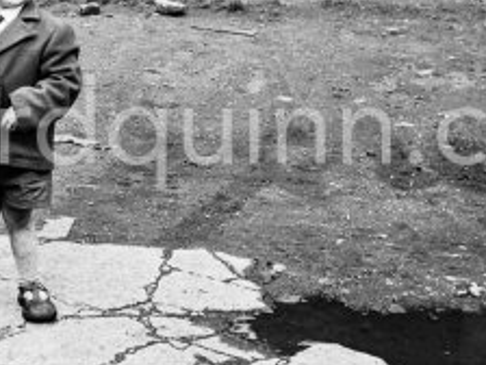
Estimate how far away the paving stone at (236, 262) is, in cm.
336.5
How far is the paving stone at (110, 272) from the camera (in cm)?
323.6
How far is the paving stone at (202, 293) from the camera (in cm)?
309.0
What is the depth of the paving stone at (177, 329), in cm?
285.6
